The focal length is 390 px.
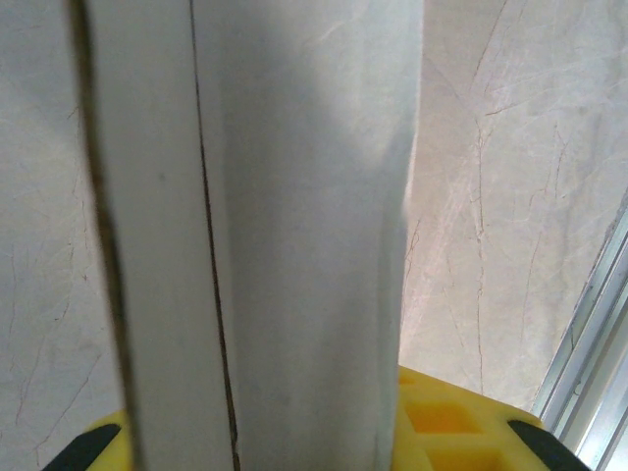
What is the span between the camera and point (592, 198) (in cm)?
18.5

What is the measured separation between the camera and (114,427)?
0.062m

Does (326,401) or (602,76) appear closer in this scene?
(326,401)

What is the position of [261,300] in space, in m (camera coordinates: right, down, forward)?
(-0.008, 0.010, 0.063)

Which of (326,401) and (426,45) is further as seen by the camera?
(426,45)

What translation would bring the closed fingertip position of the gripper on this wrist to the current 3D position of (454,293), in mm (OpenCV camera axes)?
(71, -7, 96)

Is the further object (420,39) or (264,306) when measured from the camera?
(420,39)

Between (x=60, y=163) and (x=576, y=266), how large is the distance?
24.8 centimetres

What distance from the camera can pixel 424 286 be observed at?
0.187 m

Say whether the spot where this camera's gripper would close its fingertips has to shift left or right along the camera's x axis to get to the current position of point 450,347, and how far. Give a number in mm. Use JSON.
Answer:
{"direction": "right", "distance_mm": 71}

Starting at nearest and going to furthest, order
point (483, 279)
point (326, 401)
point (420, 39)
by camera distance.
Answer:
point (326, 401), point (420, 39), point (483, 279)

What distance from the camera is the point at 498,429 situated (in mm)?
61

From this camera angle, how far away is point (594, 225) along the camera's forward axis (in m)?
0.187

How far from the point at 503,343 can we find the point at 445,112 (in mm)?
119

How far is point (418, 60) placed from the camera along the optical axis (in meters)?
0.166

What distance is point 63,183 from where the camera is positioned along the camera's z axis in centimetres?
17.0

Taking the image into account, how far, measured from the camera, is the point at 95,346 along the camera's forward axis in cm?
18.3

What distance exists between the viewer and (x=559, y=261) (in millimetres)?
189

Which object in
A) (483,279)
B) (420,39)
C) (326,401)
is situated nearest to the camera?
(326,401)

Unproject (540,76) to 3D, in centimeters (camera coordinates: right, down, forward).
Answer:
(10.6, -7.3, 17.4)

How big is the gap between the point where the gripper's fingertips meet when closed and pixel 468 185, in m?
0.129

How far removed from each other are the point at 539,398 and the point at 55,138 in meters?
0.267

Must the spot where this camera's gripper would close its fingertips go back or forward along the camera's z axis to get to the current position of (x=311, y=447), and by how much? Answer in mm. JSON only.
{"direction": "back", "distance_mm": 31}

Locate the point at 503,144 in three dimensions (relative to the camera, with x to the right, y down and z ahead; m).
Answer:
(0.091, -0.043, 0.178)

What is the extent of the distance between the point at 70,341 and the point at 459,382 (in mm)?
193

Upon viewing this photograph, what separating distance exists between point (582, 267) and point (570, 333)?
3.5cm
